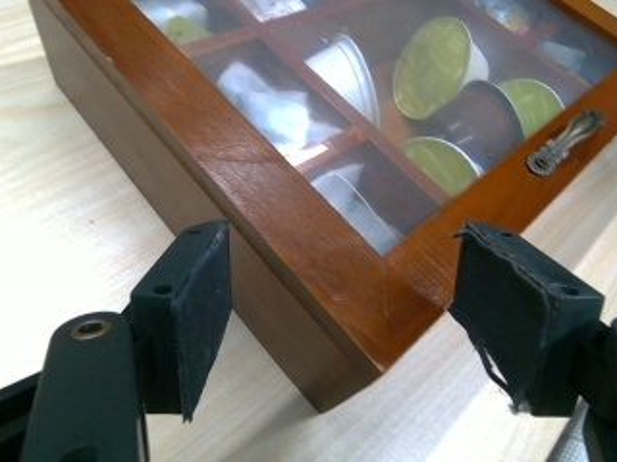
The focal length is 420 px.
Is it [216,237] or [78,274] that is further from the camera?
[78,274]

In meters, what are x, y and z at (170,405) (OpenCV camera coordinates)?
(-0.023, 0.029, 0.070)

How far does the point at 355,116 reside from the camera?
16.0 cm

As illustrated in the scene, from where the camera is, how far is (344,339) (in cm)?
10.5

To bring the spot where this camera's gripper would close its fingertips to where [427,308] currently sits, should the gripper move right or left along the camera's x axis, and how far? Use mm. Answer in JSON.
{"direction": "right", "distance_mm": 21}

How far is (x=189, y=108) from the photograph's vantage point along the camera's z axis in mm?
129

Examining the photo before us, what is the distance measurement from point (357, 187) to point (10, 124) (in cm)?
15.6

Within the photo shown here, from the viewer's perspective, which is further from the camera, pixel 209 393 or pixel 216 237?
pixel 209 393

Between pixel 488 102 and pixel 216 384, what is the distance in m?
0.163

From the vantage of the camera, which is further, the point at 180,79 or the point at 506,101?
the point at 506,101

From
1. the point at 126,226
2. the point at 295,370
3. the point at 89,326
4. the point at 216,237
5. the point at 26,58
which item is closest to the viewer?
the point at 89,326

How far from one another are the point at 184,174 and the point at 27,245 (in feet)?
0.243

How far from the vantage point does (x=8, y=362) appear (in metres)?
0.134

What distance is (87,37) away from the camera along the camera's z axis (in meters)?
0.138

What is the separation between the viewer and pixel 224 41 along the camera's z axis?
16.5 cm

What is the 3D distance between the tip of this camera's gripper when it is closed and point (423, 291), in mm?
23

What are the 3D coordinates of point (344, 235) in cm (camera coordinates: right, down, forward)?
(1.0, 0.1, 11.7)

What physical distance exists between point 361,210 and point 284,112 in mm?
47

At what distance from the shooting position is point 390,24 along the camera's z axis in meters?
0.204

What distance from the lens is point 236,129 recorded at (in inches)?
5.06

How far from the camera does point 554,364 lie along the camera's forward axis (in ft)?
0.215

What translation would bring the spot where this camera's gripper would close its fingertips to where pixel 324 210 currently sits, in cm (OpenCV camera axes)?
(-0.5, -1.3, 0.6)

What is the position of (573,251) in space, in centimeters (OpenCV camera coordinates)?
(14.0, 1.1, 21.9)

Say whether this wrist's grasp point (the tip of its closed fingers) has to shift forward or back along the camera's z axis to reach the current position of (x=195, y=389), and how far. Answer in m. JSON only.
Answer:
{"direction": "back", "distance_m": 0.039}

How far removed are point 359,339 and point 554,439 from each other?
11.6cm

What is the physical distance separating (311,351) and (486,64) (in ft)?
0.544

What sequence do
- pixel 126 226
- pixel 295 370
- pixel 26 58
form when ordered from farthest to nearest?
1. pixel 26 58
2. pixel 126 226
3. pixel 295 370
